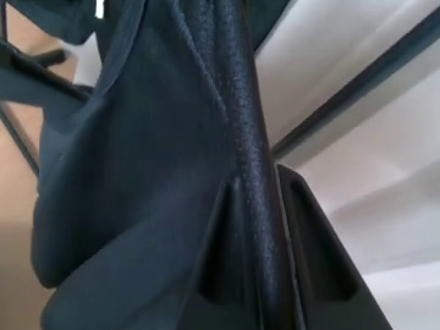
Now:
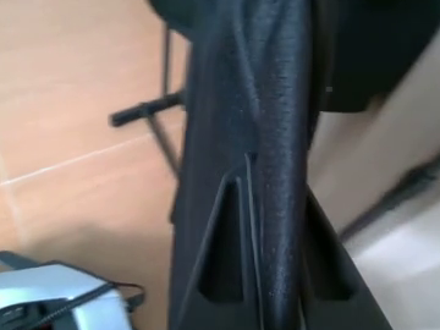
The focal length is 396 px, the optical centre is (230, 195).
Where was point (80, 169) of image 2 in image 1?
out of view
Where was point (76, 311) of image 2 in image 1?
out of view
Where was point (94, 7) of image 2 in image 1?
out of view
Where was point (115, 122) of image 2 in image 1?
out of view
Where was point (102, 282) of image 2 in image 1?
out of view
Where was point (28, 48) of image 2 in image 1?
out of view
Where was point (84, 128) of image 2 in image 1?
out of view
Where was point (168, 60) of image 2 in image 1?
[6, 22]
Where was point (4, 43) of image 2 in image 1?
out of view
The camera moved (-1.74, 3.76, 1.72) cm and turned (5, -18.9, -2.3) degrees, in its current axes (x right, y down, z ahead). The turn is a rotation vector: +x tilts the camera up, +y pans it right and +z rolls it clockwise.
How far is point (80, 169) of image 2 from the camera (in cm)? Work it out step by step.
Match in image 1: out of view, so can't triangulate
Depth by eye ~ 124.0 cm
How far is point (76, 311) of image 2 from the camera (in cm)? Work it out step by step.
Match in image 1: out of view, so can't triangulate
Depth by eye ~ 90.1 cm
